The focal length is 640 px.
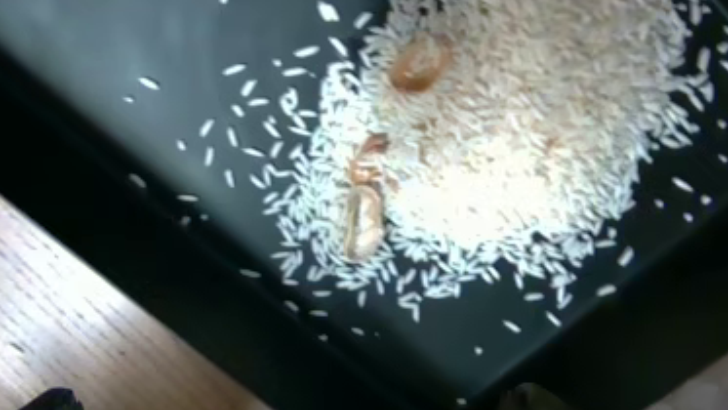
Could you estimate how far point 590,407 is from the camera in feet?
0.711

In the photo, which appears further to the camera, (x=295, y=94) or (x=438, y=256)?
(x=438, y=256)

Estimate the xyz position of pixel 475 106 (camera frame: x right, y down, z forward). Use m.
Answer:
(0.033, -0.030, 0.200)

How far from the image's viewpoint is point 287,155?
8.15 inches

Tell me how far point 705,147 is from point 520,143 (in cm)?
5.9

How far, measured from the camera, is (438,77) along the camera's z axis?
0.196 m

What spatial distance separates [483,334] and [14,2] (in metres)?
0.194

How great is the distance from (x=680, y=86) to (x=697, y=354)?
8.0 centimetres

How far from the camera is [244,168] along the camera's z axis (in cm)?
20.9

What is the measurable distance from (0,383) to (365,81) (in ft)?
0.621

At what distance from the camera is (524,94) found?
0.199m

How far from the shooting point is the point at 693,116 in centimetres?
20.8

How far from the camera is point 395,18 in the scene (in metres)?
0.192

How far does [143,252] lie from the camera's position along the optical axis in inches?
7.76

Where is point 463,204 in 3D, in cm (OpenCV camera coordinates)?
(3.2, 0.0, 21.3)

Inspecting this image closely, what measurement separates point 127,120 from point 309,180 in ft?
0.208

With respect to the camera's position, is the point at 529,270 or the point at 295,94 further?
the point at 529,270

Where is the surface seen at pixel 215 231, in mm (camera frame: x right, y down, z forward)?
(-52, 9, 217)

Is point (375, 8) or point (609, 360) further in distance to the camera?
point (609, 360)

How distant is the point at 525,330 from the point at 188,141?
13.6 cm

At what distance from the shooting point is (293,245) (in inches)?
8.64
